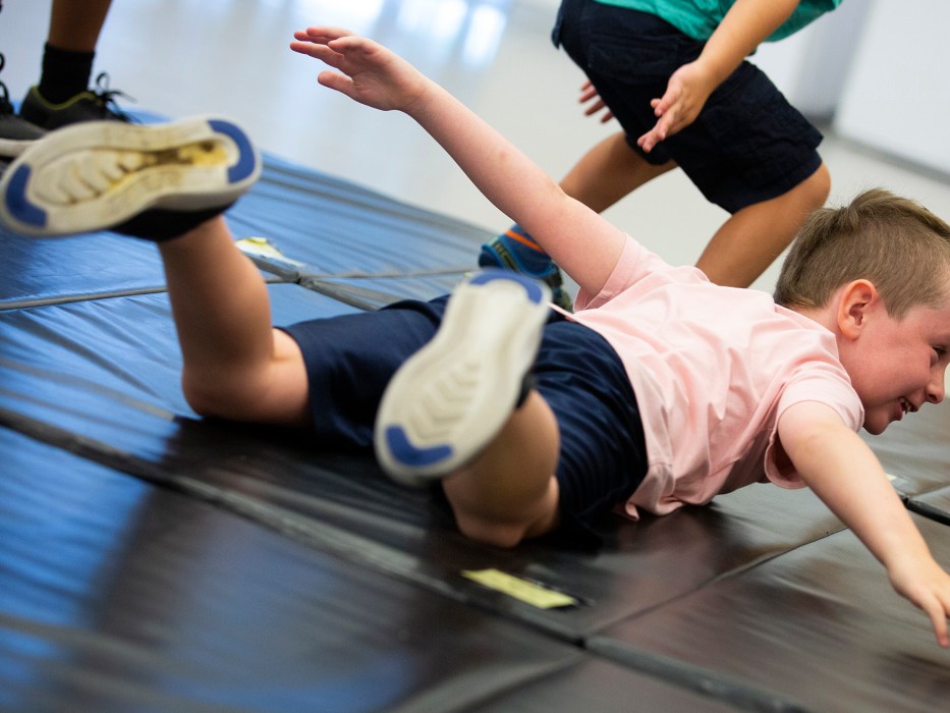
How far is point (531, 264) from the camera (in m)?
3.849
